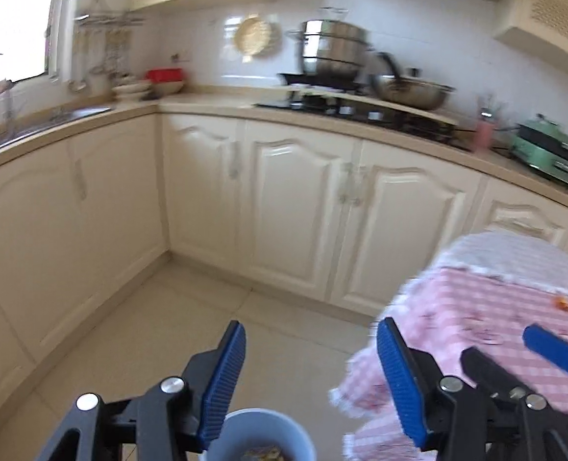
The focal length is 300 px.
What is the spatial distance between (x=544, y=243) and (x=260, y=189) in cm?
91.1

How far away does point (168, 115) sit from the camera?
1102 mm

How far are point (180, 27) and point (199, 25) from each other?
158 millimetres

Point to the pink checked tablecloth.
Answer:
(494, 314)

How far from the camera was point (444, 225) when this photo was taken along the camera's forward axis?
34.46 inches

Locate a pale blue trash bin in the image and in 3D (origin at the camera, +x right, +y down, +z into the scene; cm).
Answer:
[258,456], at (-8.4, 59.8, 63.7)

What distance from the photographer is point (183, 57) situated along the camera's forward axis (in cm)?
157.1

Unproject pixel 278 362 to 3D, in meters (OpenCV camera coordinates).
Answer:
(-0.028, 0.480, 1.031)

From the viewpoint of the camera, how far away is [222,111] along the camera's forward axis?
3.310 feet

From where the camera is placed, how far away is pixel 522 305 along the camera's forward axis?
1.021ft

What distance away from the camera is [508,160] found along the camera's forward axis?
0.87 metres

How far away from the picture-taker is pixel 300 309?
4.201 ft

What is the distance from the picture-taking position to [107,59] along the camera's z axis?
4.084ft

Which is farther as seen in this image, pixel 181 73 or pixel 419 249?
pixel 181 73

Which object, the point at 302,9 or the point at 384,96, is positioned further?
the point at 302,9

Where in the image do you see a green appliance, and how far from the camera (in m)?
[547,148], 0.725 m

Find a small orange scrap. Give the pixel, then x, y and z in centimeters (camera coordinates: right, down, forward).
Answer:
(563, 302), at (43.4, 10.5, 30.9)

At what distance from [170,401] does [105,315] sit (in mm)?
1307

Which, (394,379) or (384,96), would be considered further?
(384,96)

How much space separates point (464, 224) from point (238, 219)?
0.83 m

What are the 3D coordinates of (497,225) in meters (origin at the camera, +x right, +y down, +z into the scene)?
(0.684, -0.029, 0.796)
